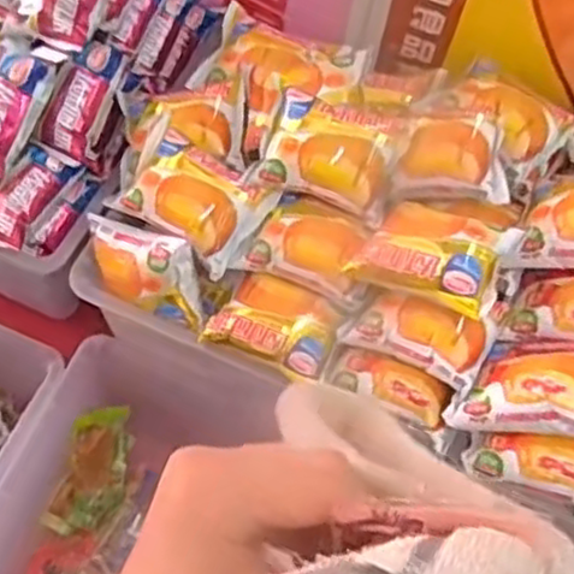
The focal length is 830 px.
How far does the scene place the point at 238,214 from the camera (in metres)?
0.563

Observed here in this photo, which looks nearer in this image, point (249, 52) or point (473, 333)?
point (473, 333)

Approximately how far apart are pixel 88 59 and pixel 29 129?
6.4cm

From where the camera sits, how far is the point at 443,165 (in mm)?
554

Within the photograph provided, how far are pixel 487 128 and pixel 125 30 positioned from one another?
0.895 ft

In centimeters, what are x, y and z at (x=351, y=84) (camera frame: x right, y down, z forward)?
(4.4, -14.0, 58.5)

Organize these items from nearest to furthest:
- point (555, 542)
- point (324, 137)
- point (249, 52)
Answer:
point (555, 542) → point (324, 137) → point (249, 52)

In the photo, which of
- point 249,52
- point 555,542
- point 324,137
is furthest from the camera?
point 249,52

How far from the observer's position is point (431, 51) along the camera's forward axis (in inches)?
26.33

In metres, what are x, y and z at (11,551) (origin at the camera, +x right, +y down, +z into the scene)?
(-0.210, 0.203, 0.612)

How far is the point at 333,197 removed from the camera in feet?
1.806

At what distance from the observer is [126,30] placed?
0.620 metres

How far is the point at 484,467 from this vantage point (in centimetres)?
52.7

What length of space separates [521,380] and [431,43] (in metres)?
0.292

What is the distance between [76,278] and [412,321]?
232 mm

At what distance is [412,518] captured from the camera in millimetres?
257

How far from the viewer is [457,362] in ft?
1.726

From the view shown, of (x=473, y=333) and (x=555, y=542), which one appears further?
(x=473, y=333)

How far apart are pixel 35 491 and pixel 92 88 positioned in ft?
1.024

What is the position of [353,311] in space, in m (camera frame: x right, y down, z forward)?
(0.043, 0.016, 0.550)

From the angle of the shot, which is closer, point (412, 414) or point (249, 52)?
point (412, 414)

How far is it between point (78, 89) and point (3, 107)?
56mm

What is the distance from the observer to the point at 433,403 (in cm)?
54.3
